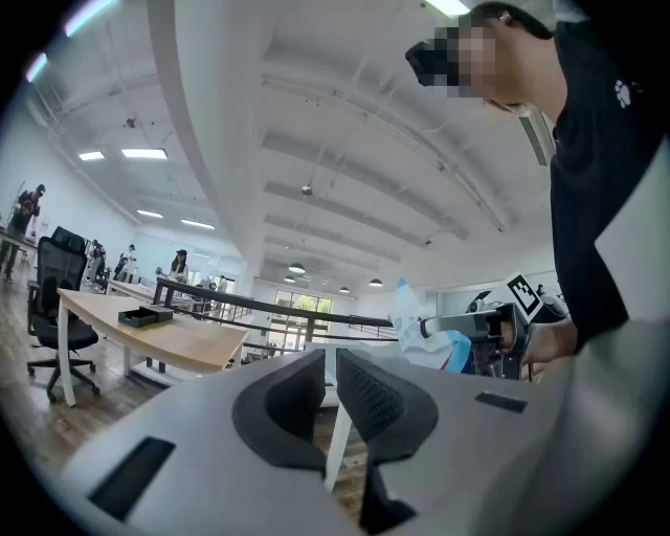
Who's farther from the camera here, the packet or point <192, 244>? Point <192, 244>.
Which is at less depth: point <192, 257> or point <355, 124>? Point <355, 124>.
